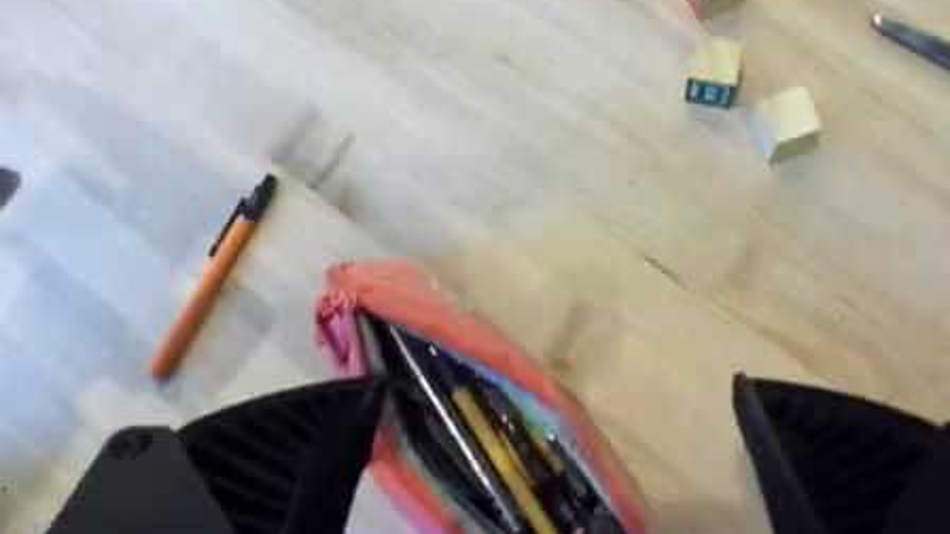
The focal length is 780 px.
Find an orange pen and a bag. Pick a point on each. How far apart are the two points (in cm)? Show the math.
Orange pen: pixel (225, 251), depth ~ 48.8 cm
Bag: pixel (493, 467), depth ~ 41.3 cm
Difference in the image plane ~ 21.2 cm
Depth difference = 48.8 - 41.3 = 7.5 cm
Distance = sqrt(difference in the image plane**2 + depth difference**2) = sqrt(21.2**2 + 7.5**2) = 22.5 cm
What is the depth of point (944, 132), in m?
0.475
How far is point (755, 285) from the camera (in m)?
0.463
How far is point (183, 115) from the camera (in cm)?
52.0
